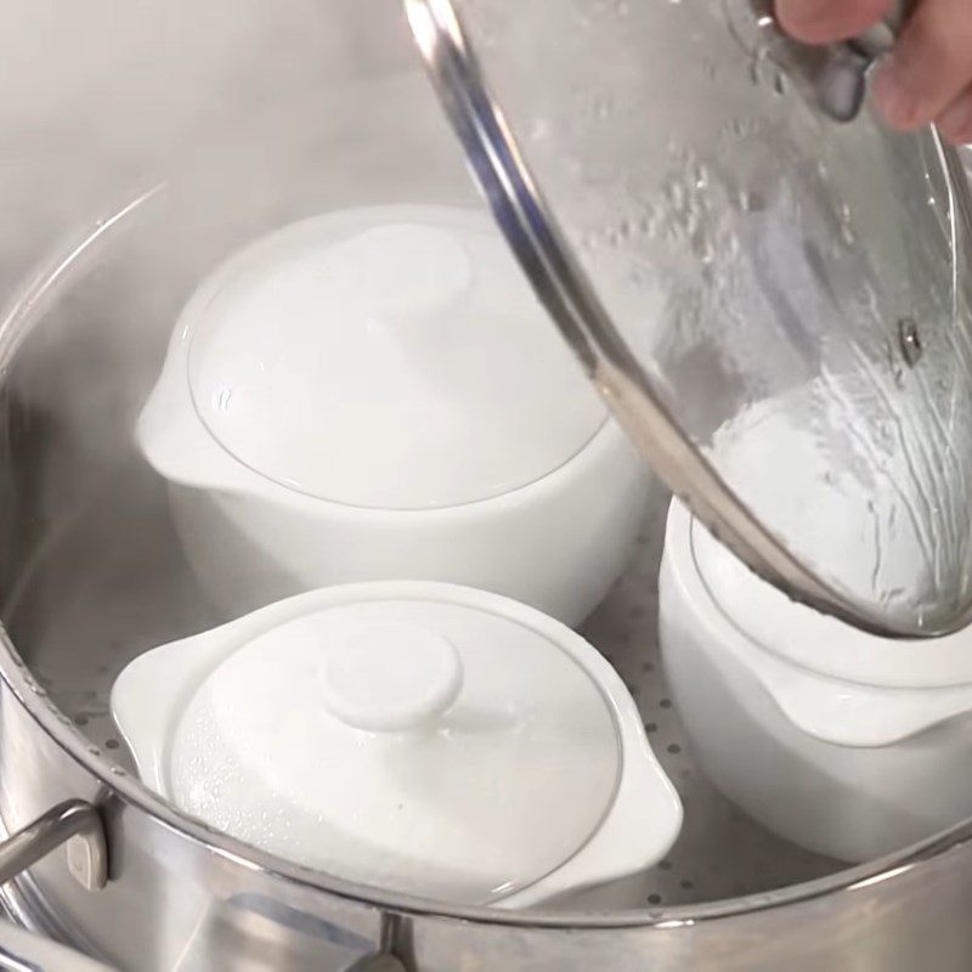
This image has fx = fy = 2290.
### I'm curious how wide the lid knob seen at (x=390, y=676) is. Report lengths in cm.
3.5

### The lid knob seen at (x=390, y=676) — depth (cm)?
56.7

